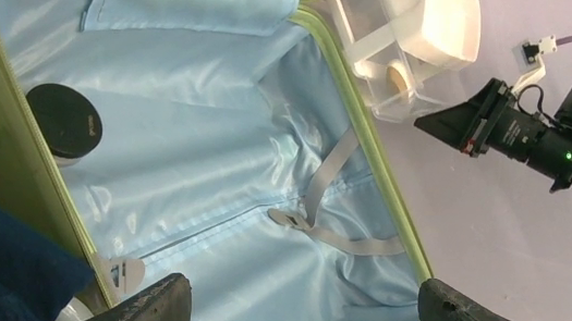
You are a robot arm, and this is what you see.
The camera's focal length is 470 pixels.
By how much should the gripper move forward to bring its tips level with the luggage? That'd be 28.0cm.
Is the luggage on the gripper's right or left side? The answer is left.
